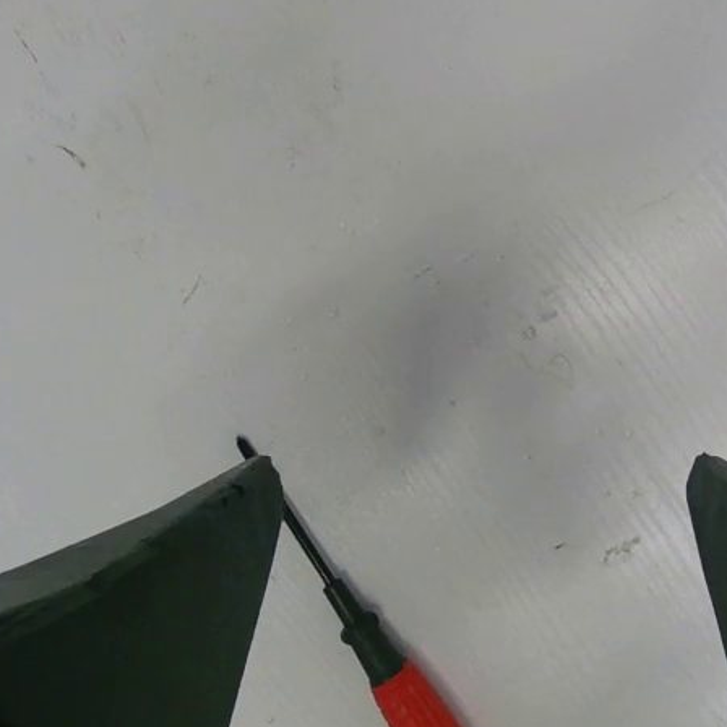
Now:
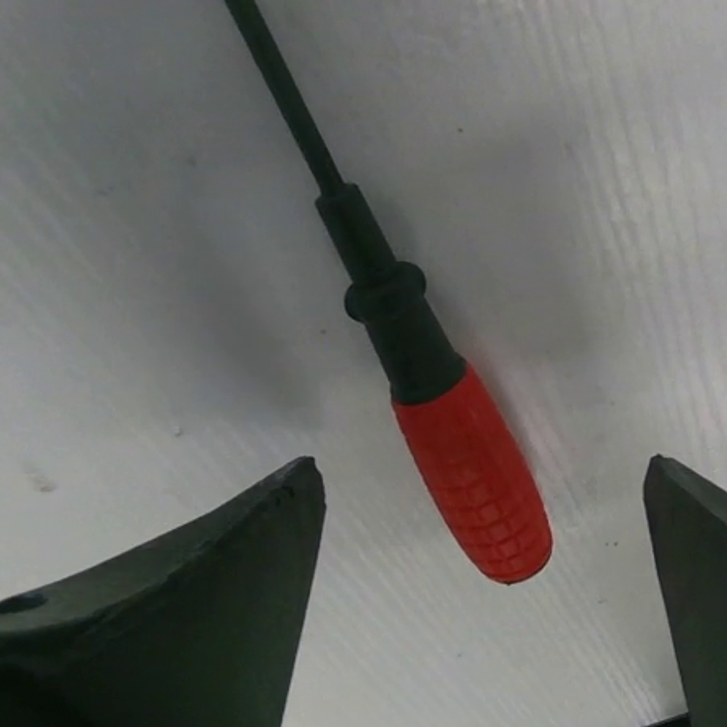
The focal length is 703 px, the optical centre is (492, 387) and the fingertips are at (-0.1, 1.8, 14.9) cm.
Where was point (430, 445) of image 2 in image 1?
[391, 709]
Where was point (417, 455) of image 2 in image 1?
[386, 718]
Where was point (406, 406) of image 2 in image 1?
[376, 687]
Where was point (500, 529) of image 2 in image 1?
out of view
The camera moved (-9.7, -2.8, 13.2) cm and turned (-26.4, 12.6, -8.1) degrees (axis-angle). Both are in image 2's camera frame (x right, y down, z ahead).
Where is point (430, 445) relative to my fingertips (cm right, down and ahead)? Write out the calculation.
Match in image 1: (391, 709)
Lens distortion: small
With the camera's turn undone = (391, 709) rotated by (26.4, -12.6, 8.1) degrees = (219, 346)
Parallax in x = 219 - 430 = -211 px
Pixels from centre = 219 - 492 = -273 px
Depth = (focal length × move right - pixels from centre × move ahead) / parallax = (703 × (-9.7) - (-273) × 13.2) / (-211) = (-6819.1 - (-3603.6)) / (-211) = -3215.5 / (-211) = 15.2 cm
Right of the camera = (x - centre x) × depth / focal length = (430 - 492) × 15.2 / 703 = -1.3 cm
Down from the camera = (y - centre y) × depth / focal length = (445 - 387) × 15.2 / 703 = 1.3 cm
From the fingertips = (right, down, depth) - fingertips = (-1.3, 1.3, 15.2) - (-0.1, 1.8, 14.9) = (-1.2, -0.5, 0.3) cm
Between the fingers? maybe
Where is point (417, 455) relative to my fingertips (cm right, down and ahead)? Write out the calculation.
Match in image 1: (386, 718)
Lens distortion: small
With the camera's turn undone = (386, 718) rotated by (26.4, -12.6, 8.1) degrees = (213, 353)
Parallax in x = 213 - 417 = -204 px
Pixels from centre = 213 - 492 = -279 px
Depth = (focal length × move right - pixels from centre × move ahead) / parallax = (703 × (-9.7) - (-279) × 13.2) / (-204) = (-6819.1 - (-3682.8)) / (-204) = -3136.3 / (-204) = 15.4 cm
Right of the camera = (x - centre x) × depth / focal length = (417 - 492) × 15.4 / 703 = -1.6 cm
Down from the camera = (y - centre y) × depth / focal length = (455 - 387) × 15.4 / 703 = 1.5 cm
From the fingertips = (right, down, depth) - fingertips = (-1.6, 1.5, 15.4) - (-0.1, 1.8, 14.9) = (-1.5, -0.3, 0.5) cm
Between the fingers? maybe
